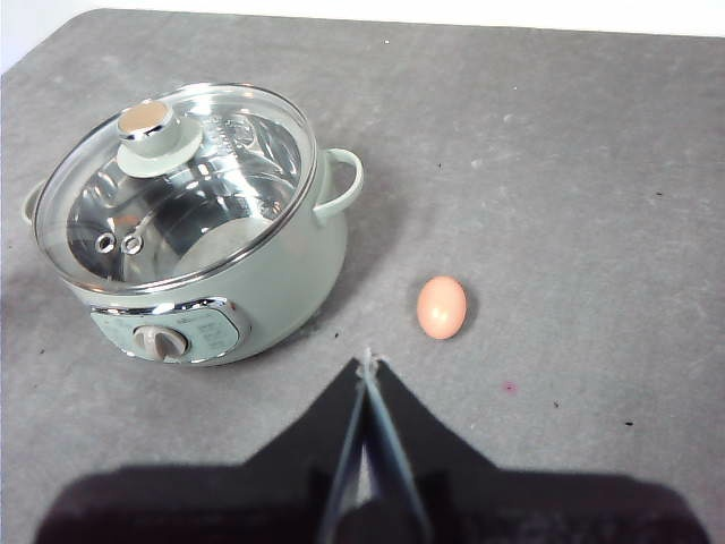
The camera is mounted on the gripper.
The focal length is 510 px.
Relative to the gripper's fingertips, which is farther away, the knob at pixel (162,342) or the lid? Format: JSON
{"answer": "lid"}
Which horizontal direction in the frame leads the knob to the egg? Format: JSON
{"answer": "right"}
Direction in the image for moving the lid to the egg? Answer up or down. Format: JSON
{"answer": "down"}
